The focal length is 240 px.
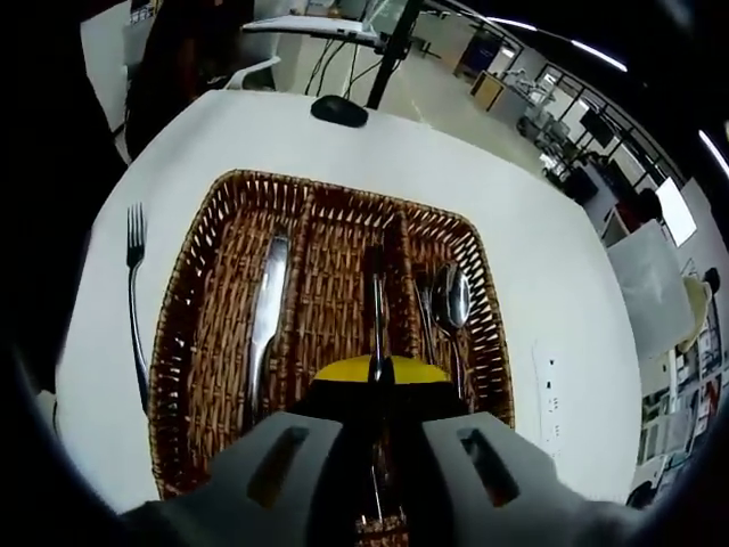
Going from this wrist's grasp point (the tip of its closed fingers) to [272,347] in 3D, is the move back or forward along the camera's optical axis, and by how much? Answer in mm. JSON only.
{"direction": "forward", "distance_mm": 31}

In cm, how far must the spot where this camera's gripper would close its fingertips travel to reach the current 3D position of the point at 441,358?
8.7

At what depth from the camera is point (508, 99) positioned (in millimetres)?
3375

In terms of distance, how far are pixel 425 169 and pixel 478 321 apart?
0.251 meters

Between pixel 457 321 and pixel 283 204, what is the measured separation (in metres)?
0.194

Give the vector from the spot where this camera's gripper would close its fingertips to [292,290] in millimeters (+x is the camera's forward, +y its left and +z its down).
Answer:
(19, 66, -33)

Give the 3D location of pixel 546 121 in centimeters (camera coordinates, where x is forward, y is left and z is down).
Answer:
(379.8, -379.6, -299.5)

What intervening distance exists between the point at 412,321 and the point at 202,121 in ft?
1.394

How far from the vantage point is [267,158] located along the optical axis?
266mm

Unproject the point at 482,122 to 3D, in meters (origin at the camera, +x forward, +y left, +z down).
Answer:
(3.331, -1.764, -2.217)

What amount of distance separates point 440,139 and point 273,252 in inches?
15.86

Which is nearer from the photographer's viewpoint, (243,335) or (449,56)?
(243,335)

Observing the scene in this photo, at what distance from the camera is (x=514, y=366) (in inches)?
8.57

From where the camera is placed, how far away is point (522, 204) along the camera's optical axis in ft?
1.380

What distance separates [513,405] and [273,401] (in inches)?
7.15

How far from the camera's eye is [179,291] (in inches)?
4.79

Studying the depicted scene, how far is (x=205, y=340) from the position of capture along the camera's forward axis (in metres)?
0.142

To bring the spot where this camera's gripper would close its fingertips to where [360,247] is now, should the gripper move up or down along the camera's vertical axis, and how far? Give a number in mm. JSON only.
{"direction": "up", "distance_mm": 62}

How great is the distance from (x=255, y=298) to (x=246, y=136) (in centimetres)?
24.7

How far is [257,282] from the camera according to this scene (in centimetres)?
18.3

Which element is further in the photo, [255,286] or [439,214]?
[439,214]

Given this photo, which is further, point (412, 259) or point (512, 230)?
point (512, 230)

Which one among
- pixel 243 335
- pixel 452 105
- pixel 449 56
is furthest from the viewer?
pixel 449 56

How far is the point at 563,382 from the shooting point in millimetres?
224

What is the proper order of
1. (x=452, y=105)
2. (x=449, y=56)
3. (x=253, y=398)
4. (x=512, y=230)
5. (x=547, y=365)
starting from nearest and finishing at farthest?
1. (x=253, y=398)
2. (x=547, y=365)
3. (x=512, y=230)
4. (x=452, y=105)
5. (x=449, y=56)

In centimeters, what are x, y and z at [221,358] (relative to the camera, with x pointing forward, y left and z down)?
(14.0, 11.6, 7.8)

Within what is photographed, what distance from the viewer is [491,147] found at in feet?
9.113
